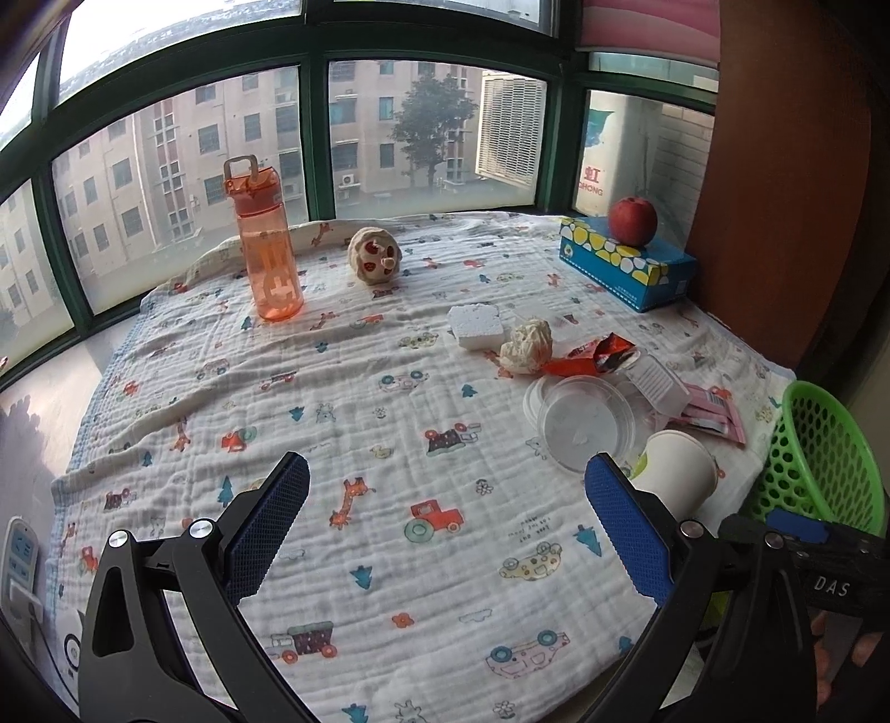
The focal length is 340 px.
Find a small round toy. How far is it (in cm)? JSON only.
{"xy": [375, 254], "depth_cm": 48.4}
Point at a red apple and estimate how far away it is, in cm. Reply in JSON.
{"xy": [632, 217], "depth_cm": 45.4}
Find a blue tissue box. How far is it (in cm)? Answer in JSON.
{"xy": [647, 277], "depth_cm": 43.8}
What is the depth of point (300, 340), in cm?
40.5
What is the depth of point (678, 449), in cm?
21.4
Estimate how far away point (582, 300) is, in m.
0.504
